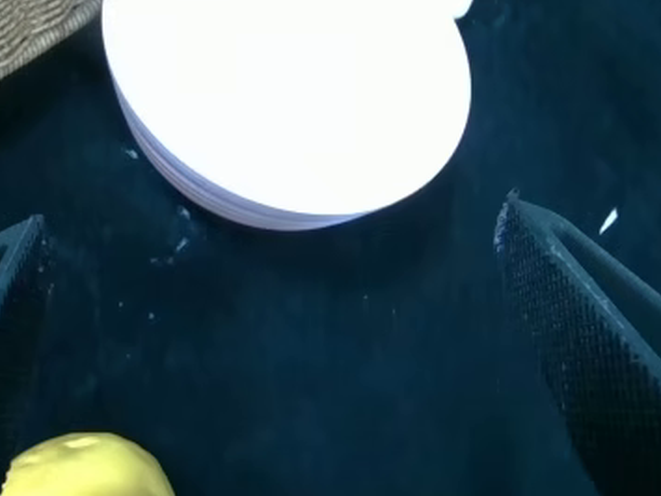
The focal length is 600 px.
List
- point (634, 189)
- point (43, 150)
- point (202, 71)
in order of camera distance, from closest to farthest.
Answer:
point (202, 71)
point (43, 150)
point (634, 189)

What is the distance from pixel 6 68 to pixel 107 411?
15.9cm

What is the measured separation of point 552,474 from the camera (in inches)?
11.50

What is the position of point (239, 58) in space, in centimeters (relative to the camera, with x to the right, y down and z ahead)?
(-3.8, -7.8, 24.5)

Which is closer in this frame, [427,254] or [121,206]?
[121,206]

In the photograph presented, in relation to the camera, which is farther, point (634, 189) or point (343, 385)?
point (634, 189)

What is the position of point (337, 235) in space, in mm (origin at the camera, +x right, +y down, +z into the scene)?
(2, -6, 293)

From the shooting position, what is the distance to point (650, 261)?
0.37 metres

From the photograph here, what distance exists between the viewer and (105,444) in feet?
0.61

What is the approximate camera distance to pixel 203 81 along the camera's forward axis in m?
0.23

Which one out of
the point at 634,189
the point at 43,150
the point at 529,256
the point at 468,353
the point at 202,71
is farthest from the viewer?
the point at 634,189

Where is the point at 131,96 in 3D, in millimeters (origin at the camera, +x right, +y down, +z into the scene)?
(-68, -52, 199)

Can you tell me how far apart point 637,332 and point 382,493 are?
18.8 centimetres

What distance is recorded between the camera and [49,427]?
0.21 metres

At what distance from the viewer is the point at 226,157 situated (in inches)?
8.16

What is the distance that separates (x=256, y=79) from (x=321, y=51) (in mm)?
42

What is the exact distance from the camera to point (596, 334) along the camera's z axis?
0.315 feet

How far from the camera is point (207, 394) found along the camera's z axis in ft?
0.79

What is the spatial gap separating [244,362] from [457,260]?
12.3cm

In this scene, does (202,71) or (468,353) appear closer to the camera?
(202,71)

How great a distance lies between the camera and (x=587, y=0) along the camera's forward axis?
434 millimetres

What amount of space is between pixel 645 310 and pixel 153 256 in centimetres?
19.9

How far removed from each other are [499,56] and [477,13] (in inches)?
1.27
